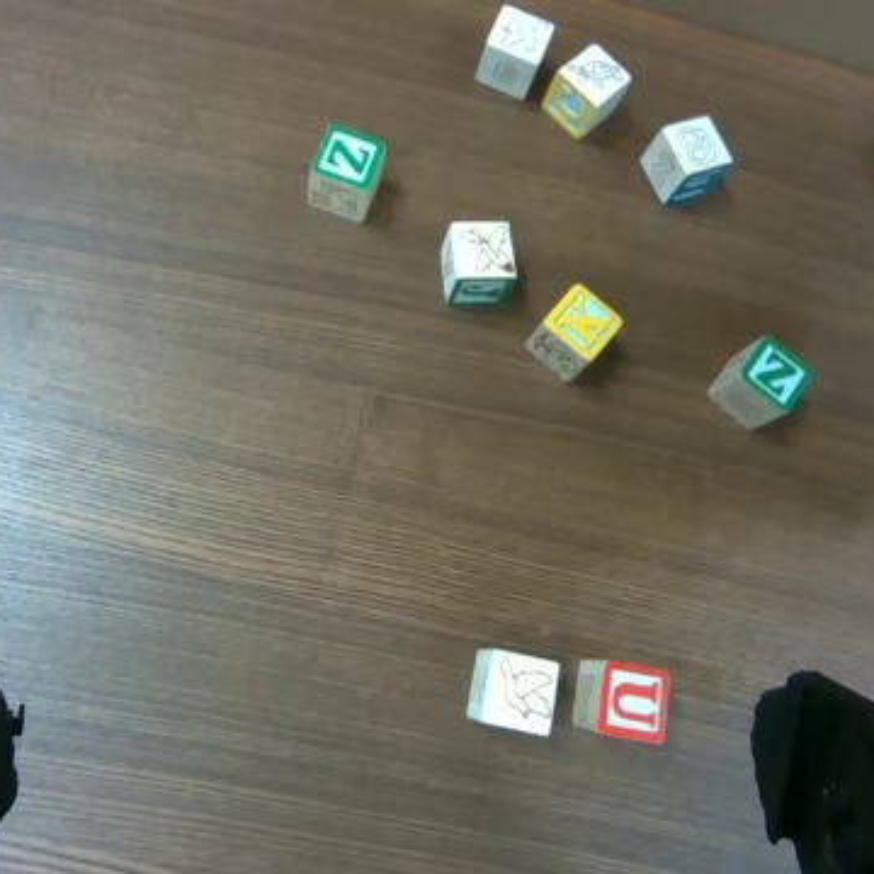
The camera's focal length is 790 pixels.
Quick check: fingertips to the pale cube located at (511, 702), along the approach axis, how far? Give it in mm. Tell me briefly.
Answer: Approximately 175 millimeters.
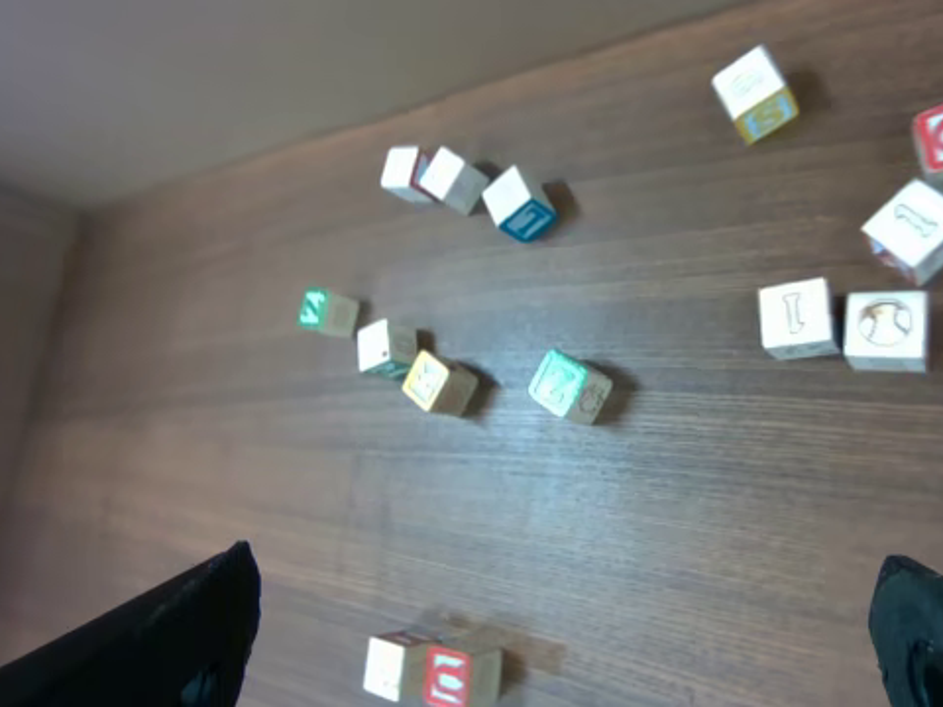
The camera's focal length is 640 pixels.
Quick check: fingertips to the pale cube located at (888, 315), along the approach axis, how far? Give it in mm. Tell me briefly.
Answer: Approximately 181 millimeters.
